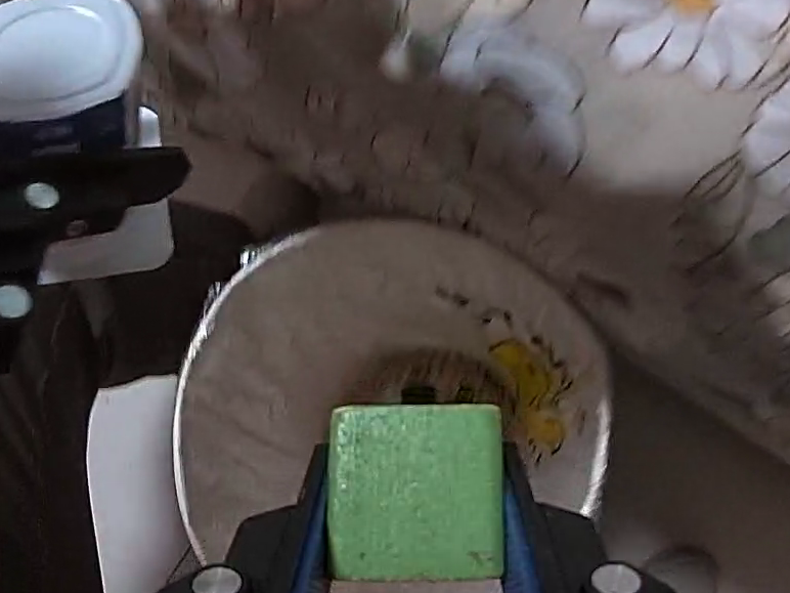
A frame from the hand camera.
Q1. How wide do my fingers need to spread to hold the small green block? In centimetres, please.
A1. 2.8 cm

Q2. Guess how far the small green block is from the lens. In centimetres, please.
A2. 9.9 cm

